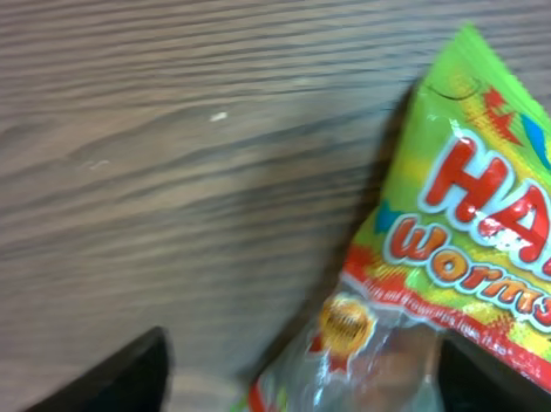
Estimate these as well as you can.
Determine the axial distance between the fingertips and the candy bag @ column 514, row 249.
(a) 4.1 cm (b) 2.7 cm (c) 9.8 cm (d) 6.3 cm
a
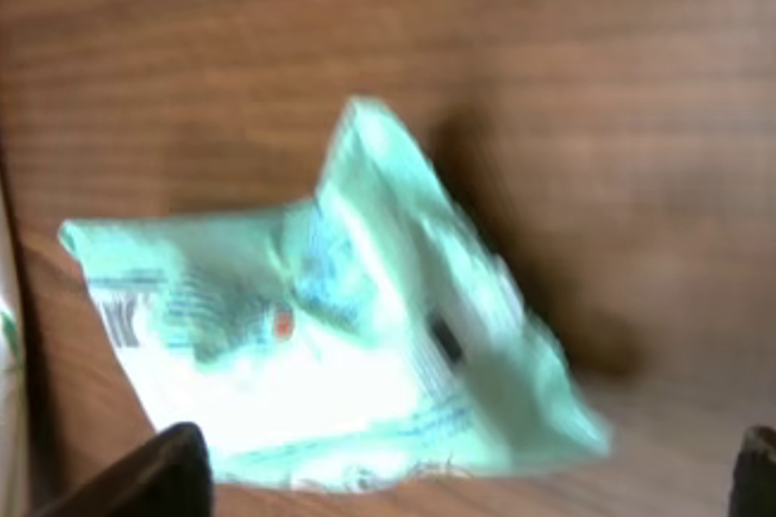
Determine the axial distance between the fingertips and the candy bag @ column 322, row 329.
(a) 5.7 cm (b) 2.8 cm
a
